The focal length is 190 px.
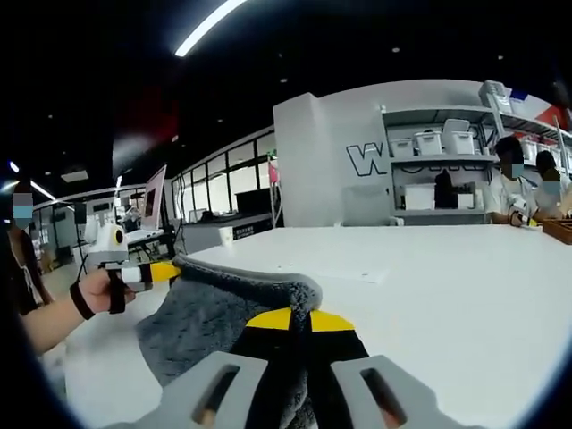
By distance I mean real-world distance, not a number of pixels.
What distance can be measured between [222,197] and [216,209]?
0.456 m

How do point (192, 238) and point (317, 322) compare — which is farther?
point (192, 238)

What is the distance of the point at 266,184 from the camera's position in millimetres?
3924

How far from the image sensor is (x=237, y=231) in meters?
2.430

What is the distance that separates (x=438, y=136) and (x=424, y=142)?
18.0cm

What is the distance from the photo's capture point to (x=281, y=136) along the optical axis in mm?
2755

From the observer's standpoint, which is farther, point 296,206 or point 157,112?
point 296,206

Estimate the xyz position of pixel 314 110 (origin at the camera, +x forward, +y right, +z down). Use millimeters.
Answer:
(2469, 265, -1704)

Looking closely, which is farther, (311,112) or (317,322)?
(311,112)

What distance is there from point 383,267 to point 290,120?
111.13 inches

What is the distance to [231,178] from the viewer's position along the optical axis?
4512mm

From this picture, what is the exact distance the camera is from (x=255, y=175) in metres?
4.038

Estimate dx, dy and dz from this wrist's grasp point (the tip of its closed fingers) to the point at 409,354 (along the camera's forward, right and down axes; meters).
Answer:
(0.020, 0.119, 0.095)

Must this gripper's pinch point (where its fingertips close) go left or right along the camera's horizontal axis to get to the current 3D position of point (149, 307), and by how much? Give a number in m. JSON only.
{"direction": "left", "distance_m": 0.328}

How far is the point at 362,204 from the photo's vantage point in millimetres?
1973

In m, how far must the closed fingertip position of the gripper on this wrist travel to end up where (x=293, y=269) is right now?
0.366

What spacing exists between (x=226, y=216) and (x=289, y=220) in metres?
0.985

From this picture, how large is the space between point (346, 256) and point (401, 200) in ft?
6.536

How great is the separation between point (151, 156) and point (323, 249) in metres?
0.745

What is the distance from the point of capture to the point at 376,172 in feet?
7.999

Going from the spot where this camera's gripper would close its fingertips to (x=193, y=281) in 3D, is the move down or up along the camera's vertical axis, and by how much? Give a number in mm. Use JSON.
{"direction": "down", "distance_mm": 22}

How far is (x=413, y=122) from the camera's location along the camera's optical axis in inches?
73.22

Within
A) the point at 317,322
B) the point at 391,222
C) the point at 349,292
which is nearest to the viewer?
the point at 317,322

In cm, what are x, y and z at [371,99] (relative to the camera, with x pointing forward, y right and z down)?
(220.6, 111.3, -184.4)

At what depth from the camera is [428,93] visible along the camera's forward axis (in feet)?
5.654

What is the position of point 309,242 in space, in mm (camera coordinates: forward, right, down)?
(767, 54, 78)

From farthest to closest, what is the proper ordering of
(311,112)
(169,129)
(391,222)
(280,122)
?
1. (280,122)
2. (311,112)
3. (391,222)
4. (169,129)
